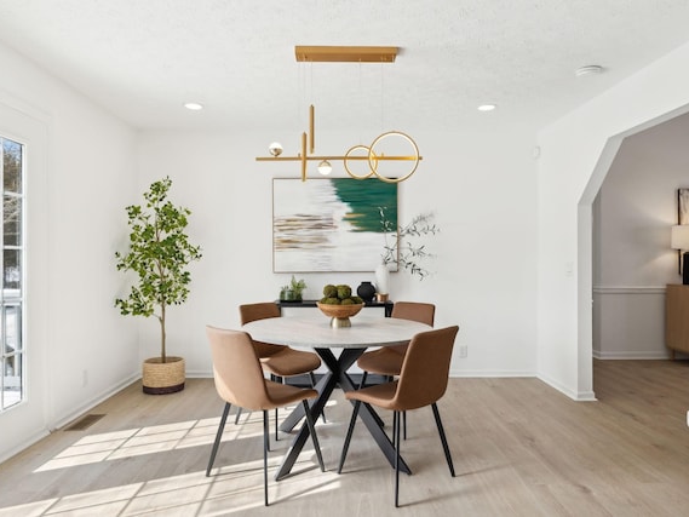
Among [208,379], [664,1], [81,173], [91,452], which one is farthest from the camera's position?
[208,379]

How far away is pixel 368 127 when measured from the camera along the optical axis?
15.6 ft

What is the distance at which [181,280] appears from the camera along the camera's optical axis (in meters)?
4.36

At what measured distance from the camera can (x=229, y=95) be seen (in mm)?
3768

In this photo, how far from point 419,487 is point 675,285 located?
448 cm

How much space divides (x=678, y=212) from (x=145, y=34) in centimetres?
577

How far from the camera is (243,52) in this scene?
2.97 metres

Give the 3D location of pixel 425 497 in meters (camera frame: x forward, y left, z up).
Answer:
(2.45, -0.41, -1.21)

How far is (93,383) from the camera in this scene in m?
3.97

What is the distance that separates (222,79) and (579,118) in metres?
2.95

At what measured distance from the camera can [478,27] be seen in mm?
2657

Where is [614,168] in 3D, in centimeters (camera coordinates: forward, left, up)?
(558, -312, 104)

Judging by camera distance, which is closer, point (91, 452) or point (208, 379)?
point (91, 452)

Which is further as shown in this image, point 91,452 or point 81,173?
point 81,173

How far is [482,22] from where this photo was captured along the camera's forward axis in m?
2.60

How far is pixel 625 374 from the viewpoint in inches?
194

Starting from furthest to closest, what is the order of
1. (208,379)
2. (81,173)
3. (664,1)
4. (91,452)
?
(208,379)
(81,173)
(91,452)
(664,1)

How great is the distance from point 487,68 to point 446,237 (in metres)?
1.98

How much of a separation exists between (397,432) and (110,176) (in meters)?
3.40

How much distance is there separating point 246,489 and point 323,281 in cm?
257

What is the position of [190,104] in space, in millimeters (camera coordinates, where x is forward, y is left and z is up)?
(3992, 1278, 1277)

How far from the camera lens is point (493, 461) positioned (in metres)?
2.86
